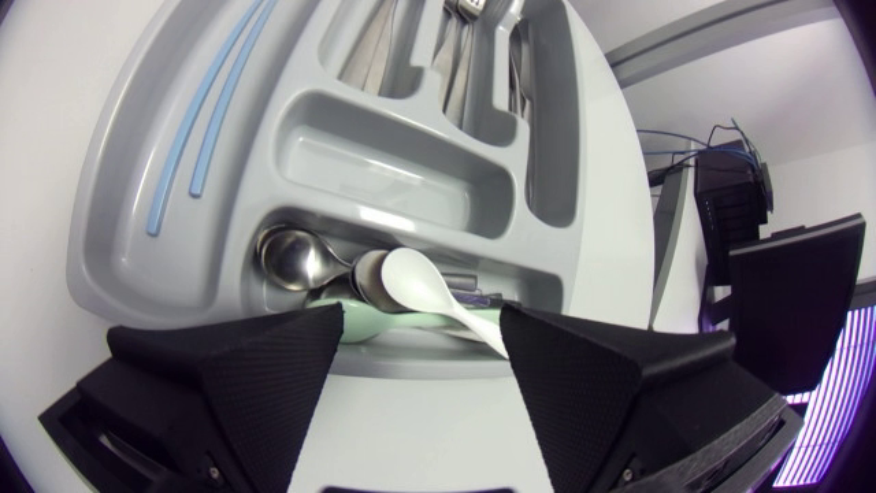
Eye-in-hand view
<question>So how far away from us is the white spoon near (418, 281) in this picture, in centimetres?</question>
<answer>The depth is 15.4 centimetres.</answer>
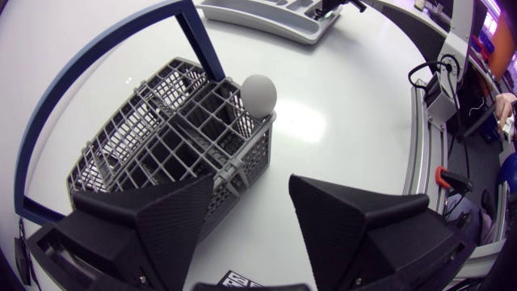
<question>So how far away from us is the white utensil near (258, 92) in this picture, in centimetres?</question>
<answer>The depth is 12.8 centimetres.</answer>
